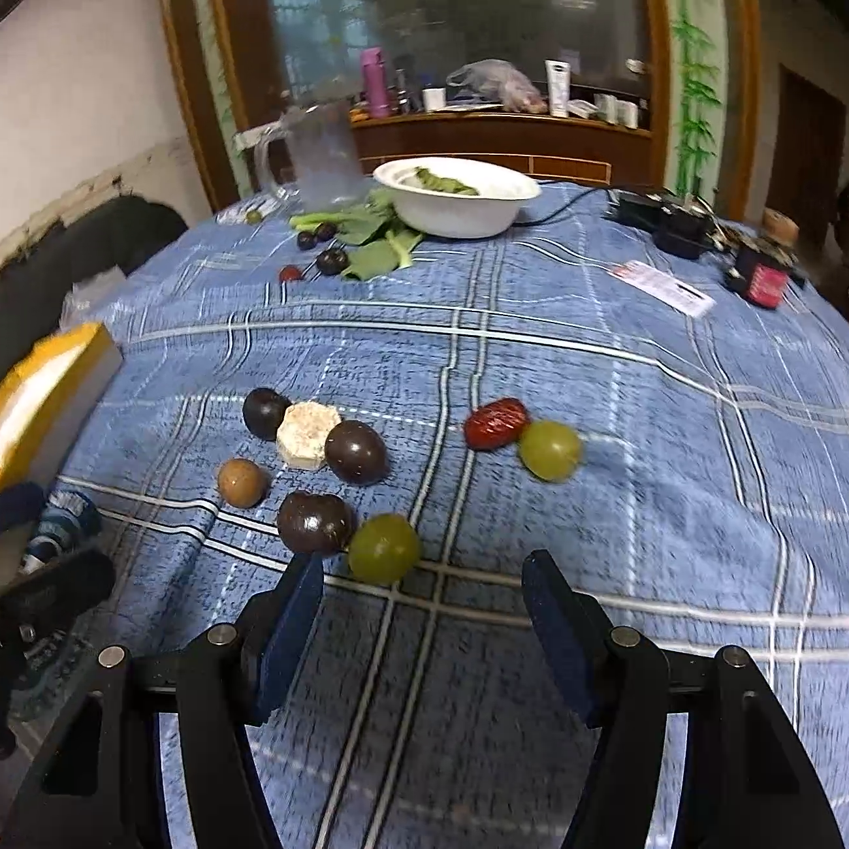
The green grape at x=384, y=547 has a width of 28 mm.
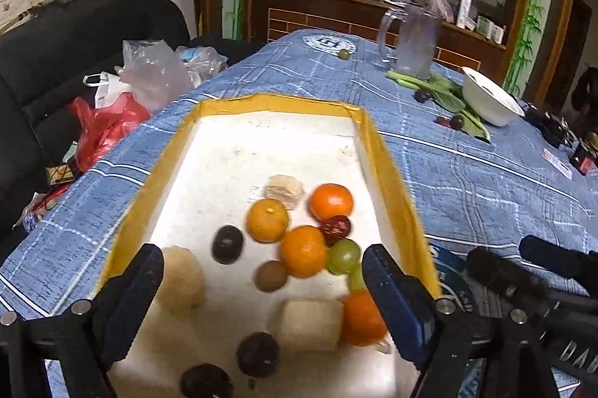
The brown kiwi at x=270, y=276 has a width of 23 mm.
